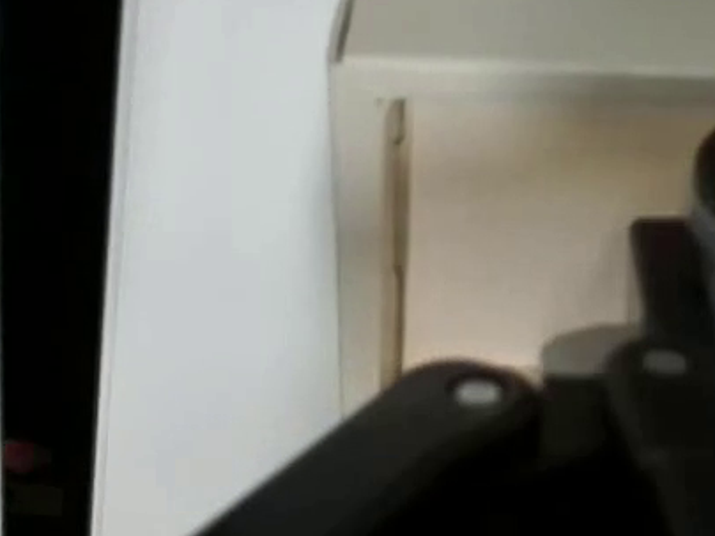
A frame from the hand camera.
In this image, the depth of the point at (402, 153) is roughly 20.5 centimeters.
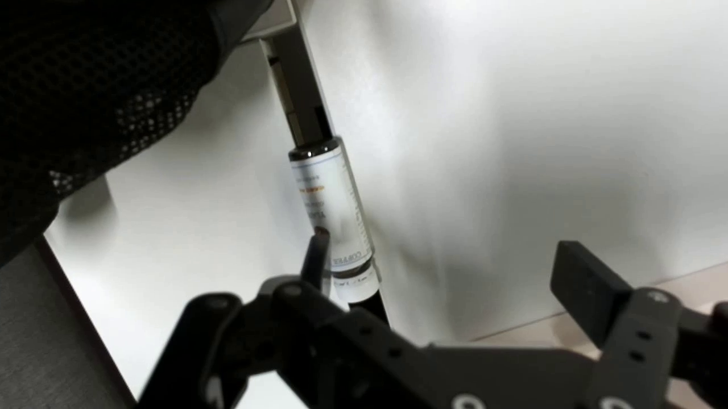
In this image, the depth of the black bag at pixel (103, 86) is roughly 10.6 centimeters.
